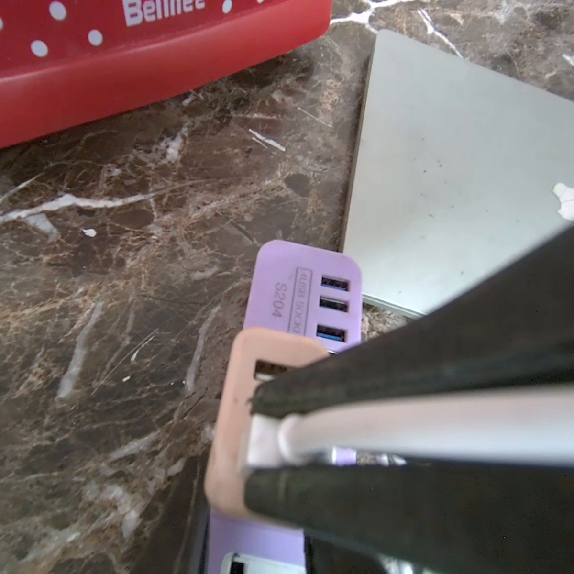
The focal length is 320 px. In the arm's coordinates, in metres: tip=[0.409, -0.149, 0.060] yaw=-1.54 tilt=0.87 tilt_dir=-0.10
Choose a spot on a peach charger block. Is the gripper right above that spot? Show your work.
Peach charger block: pixel (232, 397)
Where the gripper would land: (255, 468)
Error right in the image ~ -0.011 m
Error up in the image ~ 0.016 m
Image right, in the arm's axes = (cos(yaw), sin(yaw)) = (cos(-1.54), sin(-1.54)) = (0.031, -1.000)
Image up, in the arm's axes = (-sin(yaw), cos(yaw)) = (1.000, 0.031)
Move = error right * image right + error up * image up = -0.011 * (0.031, -1.000) + 0.016 * (1.000, 0.031) = (0.016, 0.011) m
New position = tip + move = (0.409, -0.149) + (0.016, 0.011) = (0.425, -0.138) m
Distance to move = sqrt(0.016**2 + 0.011**2) = 0.019 m
Lined up (within 0.02 m)? 0.019 < 0.02, so yes
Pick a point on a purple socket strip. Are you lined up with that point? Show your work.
Purple socket strip: pixel (302, 288)
Where the gripper would land: (255, 468)
Error right in the image ~ 0.022 m
Error up in the image ~ 0.062 m
Image right, in the arm's axes = (cos(yaw), sin(yaw)) = (cos(-1.54), sin(-1.54)) = (0.031, -1.000)
Image up, in the arm's axes = (-sin(yaw), cos(yaw)) = (1.000, 0.031)
Move = error right * image right + error up * image up = 0.022 * (0.031, -1.000) + 0.062 * (1.000, 0.031) = (0.063, -0.020) m
New position = tip + move = (0.409, -0.149) + (0.063, -0.020) = (0.472, -0.169) m
Distance to move = sqrt(0.063**2 + (-0.020)**2) = 0.066 m
Lined up (within 0.02 m)? 0.066 >= 0.02, so no
